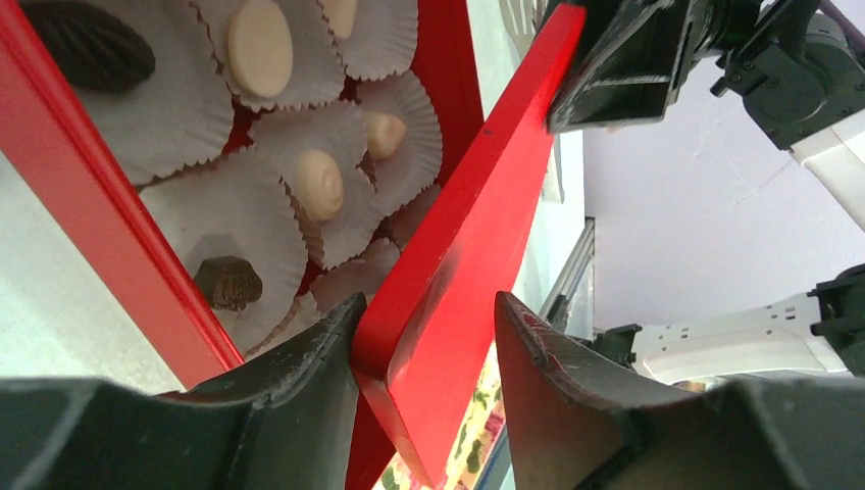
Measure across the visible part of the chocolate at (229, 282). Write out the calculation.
Real span ≈ 2.5 cm
Opposite edges: (213, 258), (245, 307)
Span in pixels = √((245 − 213)² + (307 − 258)²) = 59 px
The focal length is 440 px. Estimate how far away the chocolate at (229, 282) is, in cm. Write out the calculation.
Distance from the camera = focal length × real span ÷ span in pixels = 440 × 2.5 ÷ 59 = 18.6 cm
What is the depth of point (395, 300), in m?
0.118
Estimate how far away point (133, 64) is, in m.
0.144
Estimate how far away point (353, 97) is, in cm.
23.9
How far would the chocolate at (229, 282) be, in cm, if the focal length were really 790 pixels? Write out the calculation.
Distance from the camera = focal length × real span ÷ span in pixels = 790 × 2.5 ÷ 59 = 33.5 cm
